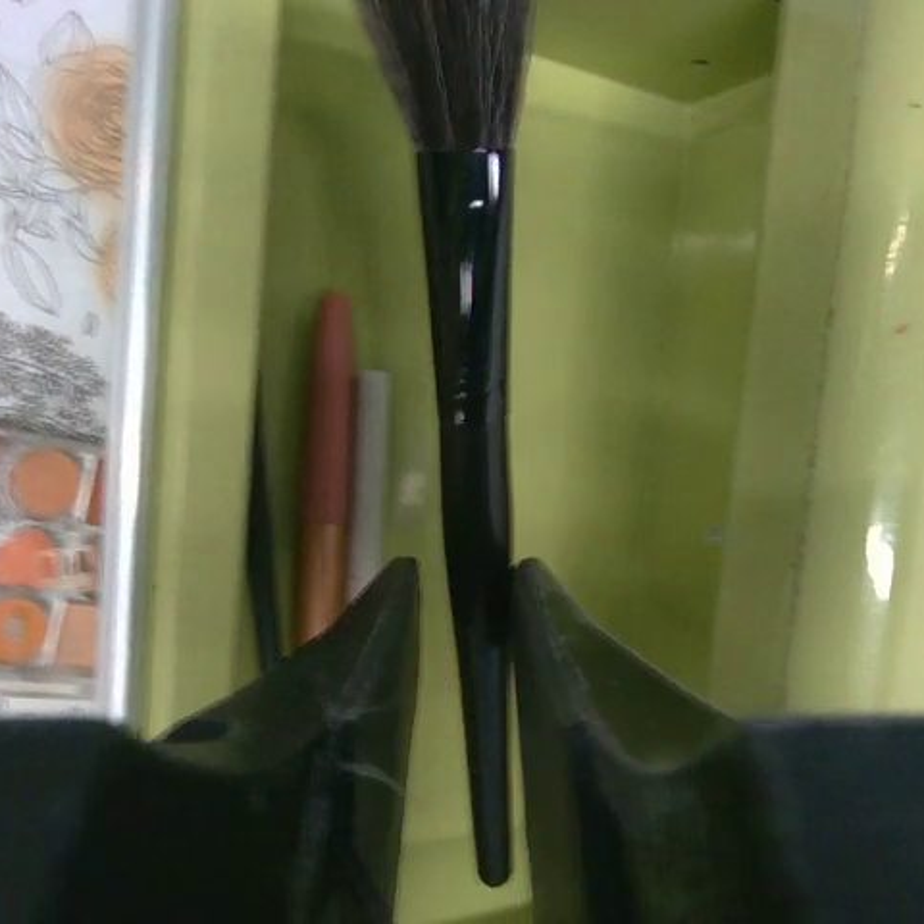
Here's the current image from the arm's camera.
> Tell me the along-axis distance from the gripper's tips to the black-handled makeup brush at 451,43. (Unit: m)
0.028
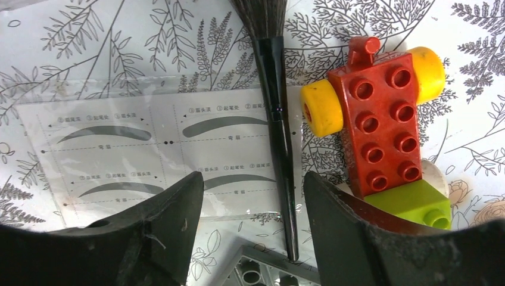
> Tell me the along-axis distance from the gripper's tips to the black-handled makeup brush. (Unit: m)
0.037
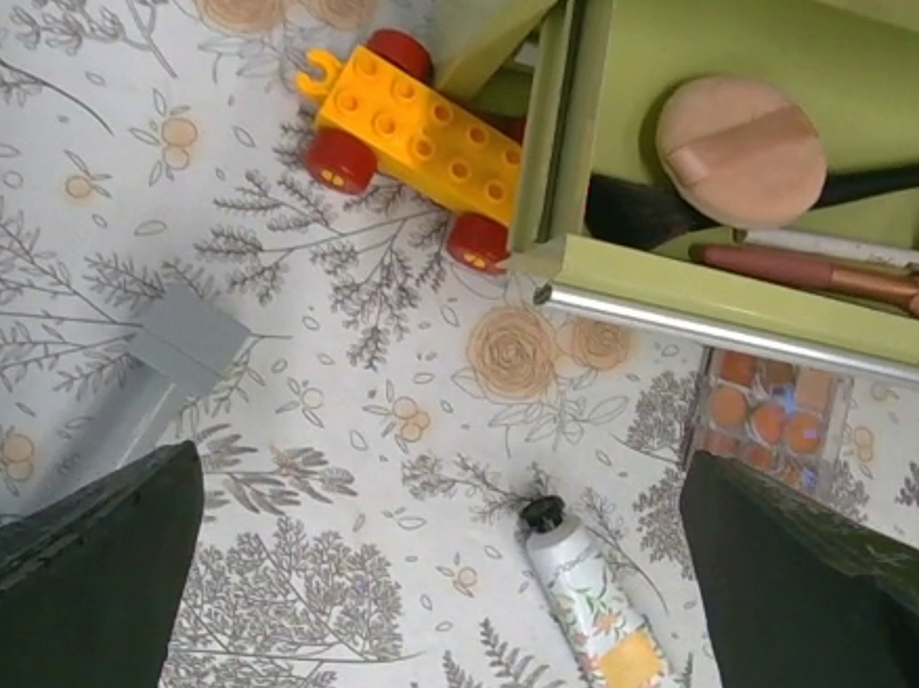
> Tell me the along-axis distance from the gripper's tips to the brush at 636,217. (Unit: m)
0.144
